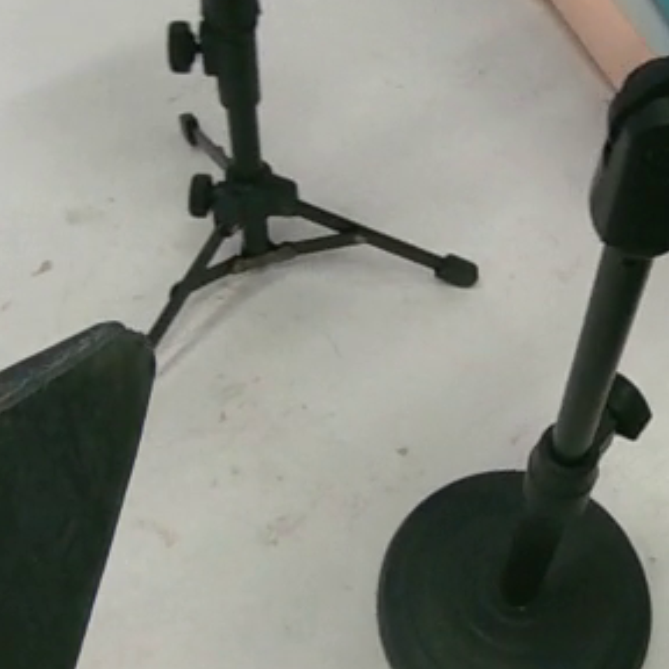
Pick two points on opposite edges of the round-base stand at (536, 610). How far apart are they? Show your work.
Actual size: about 11.3 cm
Edge pixels: (379, 610), (649, 610)
Size in pixels = 649 - 379 = 270 px
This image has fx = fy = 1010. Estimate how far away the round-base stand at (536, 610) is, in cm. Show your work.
Depth = focal length * actual size / size in pixels = 1010 * 11.3 / 270 = 42.3 cm
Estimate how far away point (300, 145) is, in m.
0.595
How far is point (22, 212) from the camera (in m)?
0.541
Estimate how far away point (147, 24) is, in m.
0.652
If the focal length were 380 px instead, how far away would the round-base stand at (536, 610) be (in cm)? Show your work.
Depth = focal length * actual size / size in pixels = 380 * 11.3 / 270 = 15.9 cm
